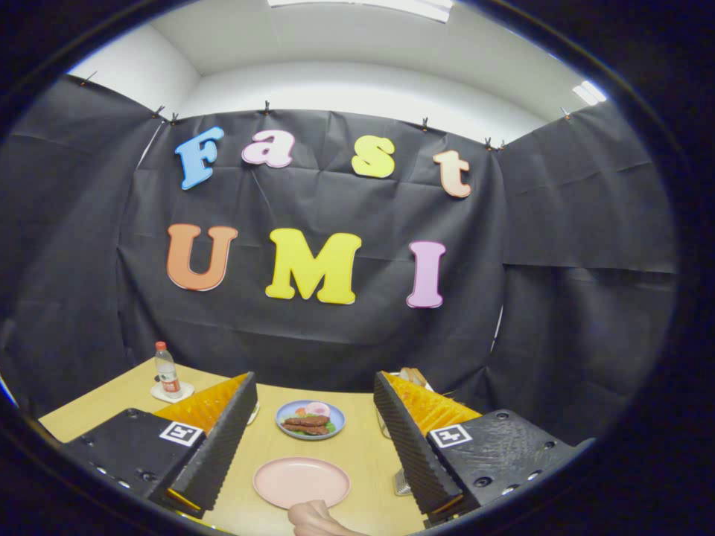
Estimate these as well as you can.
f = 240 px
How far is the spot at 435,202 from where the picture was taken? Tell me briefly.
I'd estimate 100.1 centimeters.

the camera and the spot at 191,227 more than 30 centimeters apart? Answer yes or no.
Yes.

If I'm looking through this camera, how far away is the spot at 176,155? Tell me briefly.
It's roughly 76.0 centimeters from the lens.

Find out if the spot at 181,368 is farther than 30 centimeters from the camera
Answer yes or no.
Yes.

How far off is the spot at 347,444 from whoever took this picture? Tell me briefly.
Approximately 47.0 centimeters.

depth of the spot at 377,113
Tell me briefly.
About 100.2 centimeters.

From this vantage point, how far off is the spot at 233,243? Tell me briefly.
It's about 83.4 centimeters away.

